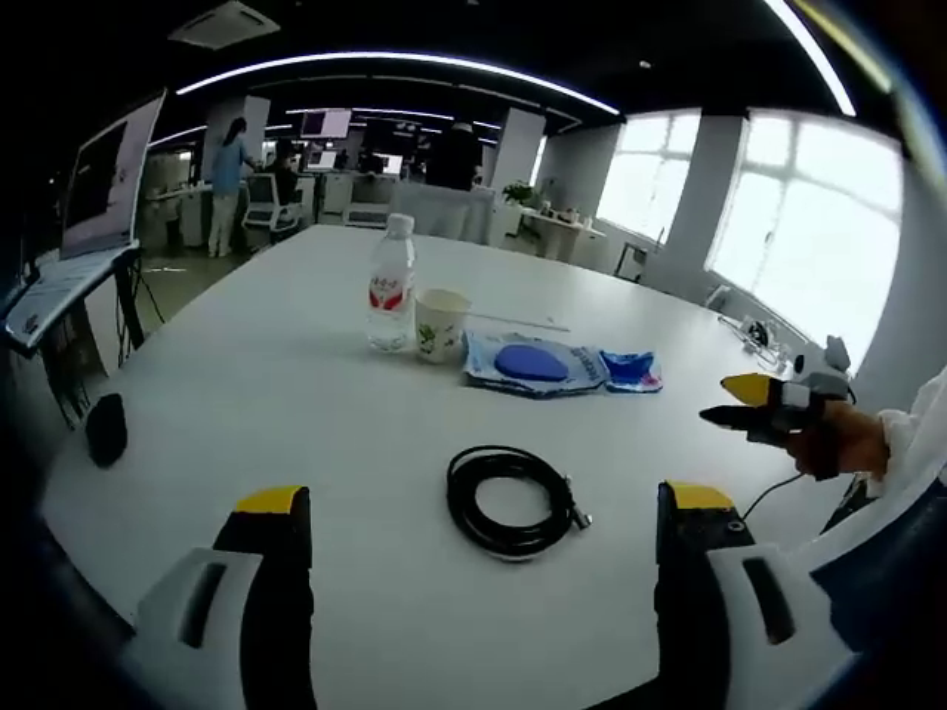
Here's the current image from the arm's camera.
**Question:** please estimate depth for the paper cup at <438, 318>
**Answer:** Depth: 36.5 centimeters.

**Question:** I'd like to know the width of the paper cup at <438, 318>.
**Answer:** 5.8 centimeters wide.

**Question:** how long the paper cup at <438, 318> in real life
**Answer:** Roughly 9.8 centimeters.

